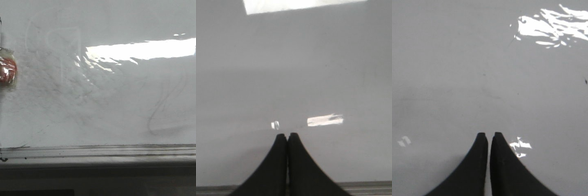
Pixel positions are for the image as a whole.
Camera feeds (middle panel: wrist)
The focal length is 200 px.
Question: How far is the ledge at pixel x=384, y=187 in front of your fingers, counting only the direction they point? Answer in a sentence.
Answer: The ledge at pixel x=384, y=187 lies ahead of the gripper tips, along the gripper axis, by 2.3 cm.

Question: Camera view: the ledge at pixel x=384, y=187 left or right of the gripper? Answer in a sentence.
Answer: In this image, the ledge at pixel x=384, y=187 sits on the gripper's right.

